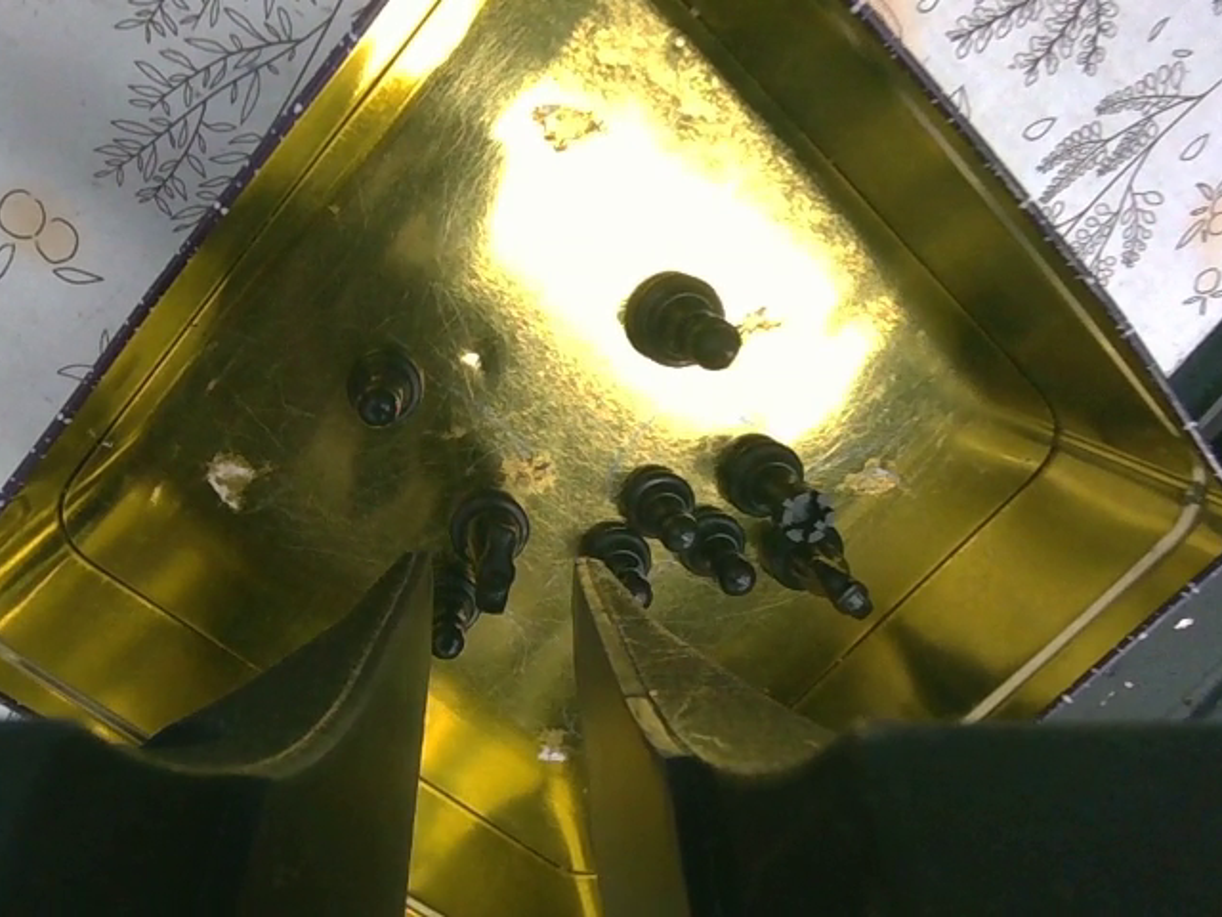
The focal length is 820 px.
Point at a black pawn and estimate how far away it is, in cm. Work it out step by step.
Position in the image: (657, 495)
Opposite edges: (646, 534), (679, 476)
Apparent size = sqrt((679 - 646)^2 + (534 - 476)^2) = 67 px
True size: about 1.5 cm
Depth = focal length * true size / apparent size = 820 * 1.5 / 67 = 18.4 cm
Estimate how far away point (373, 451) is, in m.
0.180
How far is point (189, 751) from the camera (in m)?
0.064
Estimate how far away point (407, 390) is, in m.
0.170
